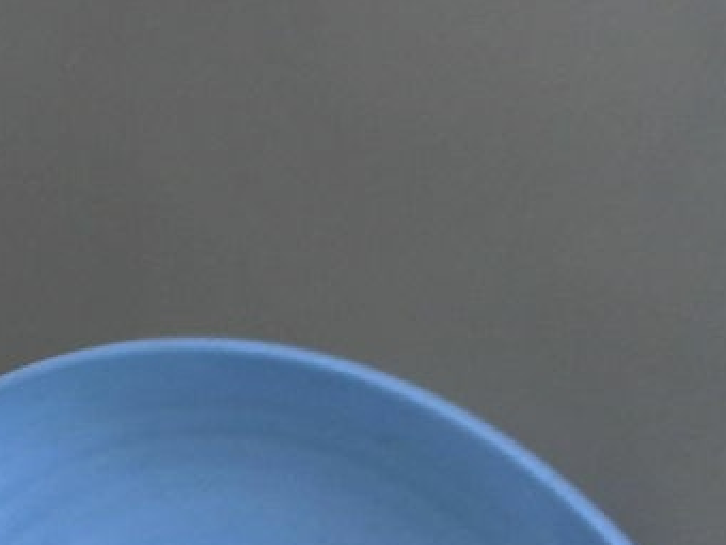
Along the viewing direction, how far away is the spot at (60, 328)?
22.6cm
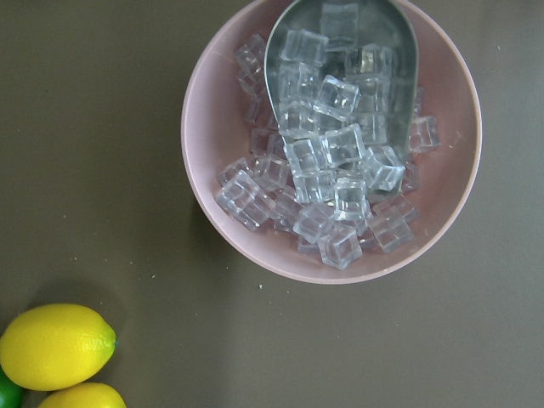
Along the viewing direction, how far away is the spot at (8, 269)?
36.2cm
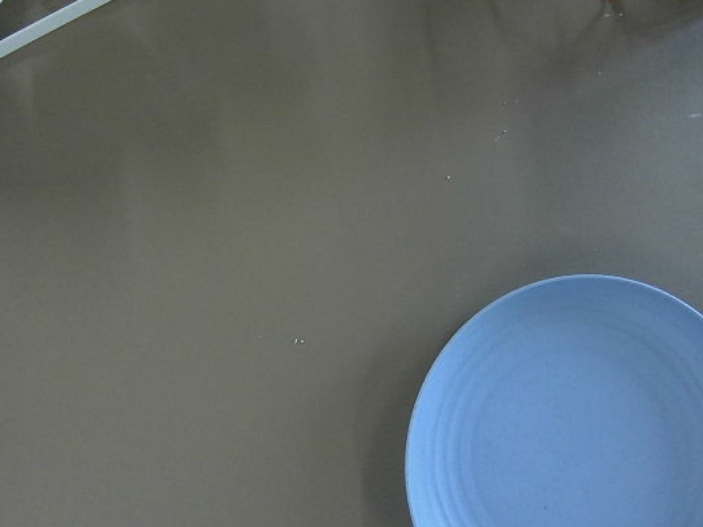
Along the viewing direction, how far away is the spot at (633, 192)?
40.7cm
